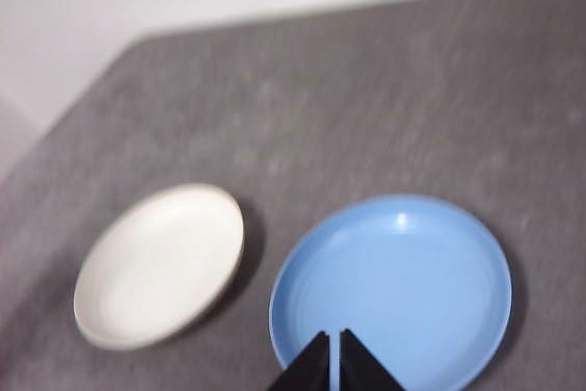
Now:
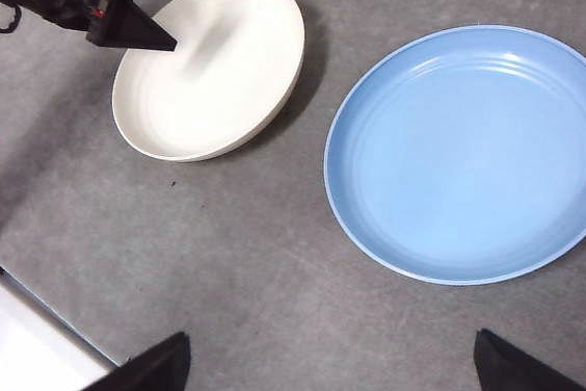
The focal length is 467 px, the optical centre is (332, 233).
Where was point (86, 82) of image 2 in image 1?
[50, 289]
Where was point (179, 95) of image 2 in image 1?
[137, 287]
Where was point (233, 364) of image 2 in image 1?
out of view
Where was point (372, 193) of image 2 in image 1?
hidden
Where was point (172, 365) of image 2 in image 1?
on the gripper
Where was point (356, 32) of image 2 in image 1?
[287, 216]
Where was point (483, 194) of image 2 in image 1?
[409, 329]
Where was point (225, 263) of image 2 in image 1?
out of view
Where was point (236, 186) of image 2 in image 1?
[192, 360]
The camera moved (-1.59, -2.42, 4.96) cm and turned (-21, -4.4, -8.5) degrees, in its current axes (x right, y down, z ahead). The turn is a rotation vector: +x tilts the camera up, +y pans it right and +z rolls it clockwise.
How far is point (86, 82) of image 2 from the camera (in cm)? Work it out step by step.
Match in image 1: (50, 289)
Lens distortion: small
With the camera's turn undone = (50, 289) rotated by (21, 4.4, 8.5) degrees = (95, 77)
Shift in x = 95 - 86 = 9 px, too small to triangulate
Estimated depth ≈ 51.3 cm
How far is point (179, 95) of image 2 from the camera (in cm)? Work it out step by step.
Match in image 1: (137, 287)
Lens distortion: small
With the camera's turn undone = (137, 287) rotated by (21, 4.4, 8.5) degrees = (179, 87)
Shift in y = 87 - 95 = -8 px, too small to triangulate
Estimated depth ≈ 45.2 cm
